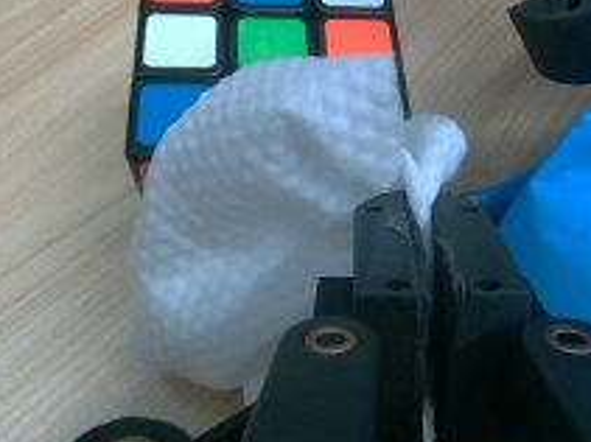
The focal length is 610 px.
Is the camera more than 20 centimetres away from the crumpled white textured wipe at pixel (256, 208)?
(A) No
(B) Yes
(A)
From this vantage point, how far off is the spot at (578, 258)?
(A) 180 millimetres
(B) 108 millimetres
(B)
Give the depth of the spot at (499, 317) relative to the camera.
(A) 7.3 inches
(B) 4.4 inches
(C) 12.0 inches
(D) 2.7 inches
(D)
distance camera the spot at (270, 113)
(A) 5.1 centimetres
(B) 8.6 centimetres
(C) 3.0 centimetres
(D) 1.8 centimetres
(B)
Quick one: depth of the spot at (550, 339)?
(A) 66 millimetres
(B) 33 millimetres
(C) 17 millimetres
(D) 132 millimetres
(A)
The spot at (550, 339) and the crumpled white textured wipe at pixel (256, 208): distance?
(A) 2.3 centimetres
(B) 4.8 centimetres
(B)
